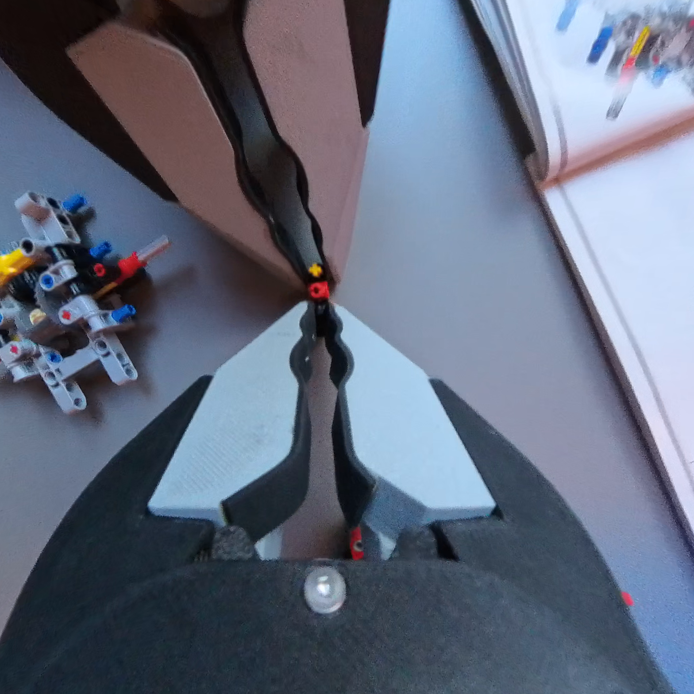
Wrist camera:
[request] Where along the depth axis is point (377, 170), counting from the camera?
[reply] approx. 5.9 inches
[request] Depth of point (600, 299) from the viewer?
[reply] approx. 5.8 inches
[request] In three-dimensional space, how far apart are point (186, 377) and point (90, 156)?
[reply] approx. 4.4 inches
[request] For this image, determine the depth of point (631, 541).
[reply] approx. 6.6 inches
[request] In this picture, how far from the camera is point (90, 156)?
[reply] approx. 6.1 inches
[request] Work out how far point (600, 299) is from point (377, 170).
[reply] approx. 4.1 inches
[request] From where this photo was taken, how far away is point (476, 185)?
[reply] approx. 5.9 inches
